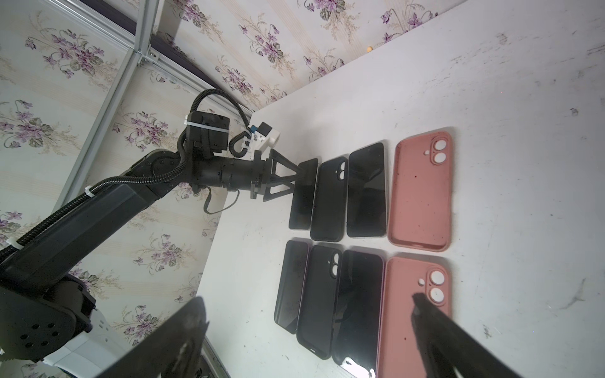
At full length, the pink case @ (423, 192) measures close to 16 centimetres.
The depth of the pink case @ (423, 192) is 29 centimetres.
